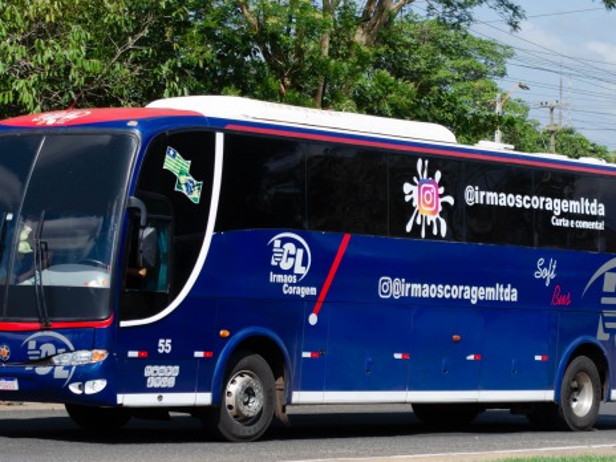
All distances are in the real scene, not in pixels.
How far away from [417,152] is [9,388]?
253 inches

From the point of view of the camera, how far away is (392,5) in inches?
1292

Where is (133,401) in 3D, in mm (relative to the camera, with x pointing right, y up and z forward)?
(-1831, -1789, 17388)

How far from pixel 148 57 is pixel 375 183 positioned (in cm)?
747

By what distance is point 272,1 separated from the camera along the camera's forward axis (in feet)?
96.3

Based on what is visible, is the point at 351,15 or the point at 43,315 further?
the point at 351,15

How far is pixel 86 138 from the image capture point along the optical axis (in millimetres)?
17853

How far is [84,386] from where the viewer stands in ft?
56.0

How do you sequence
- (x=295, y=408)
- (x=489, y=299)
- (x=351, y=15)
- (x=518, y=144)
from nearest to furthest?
1. (x=489, y=299)
2. (x=295, y=408)
3. (x=351, y=15)
4. (x=518, y=144)

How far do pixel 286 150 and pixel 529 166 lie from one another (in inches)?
186

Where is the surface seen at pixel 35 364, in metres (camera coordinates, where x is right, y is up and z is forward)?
(-2.84, -1.39, 17.26)

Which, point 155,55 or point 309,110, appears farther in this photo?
point 155,55

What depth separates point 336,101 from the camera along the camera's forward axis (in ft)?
97.6

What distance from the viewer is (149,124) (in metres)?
17.6

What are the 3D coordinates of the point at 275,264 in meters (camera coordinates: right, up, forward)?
(-0.37, -0.39, 18.95)

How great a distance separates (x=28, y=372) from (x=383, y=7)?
55.9 ft

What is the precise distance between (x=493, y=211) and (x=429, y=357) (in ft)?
7.40

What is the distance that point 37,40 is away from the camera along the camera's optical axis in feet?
82.5

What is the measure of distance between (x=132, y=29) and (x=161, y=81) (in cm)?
99

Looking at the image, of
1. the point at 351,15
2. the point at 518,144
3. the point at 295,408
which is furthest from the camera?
the point at 518,144

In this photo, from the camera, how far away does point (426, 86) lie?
3576 cm

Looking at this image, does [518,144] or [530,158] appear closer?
[530,158]

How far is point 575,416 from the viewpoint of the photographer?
23329mm
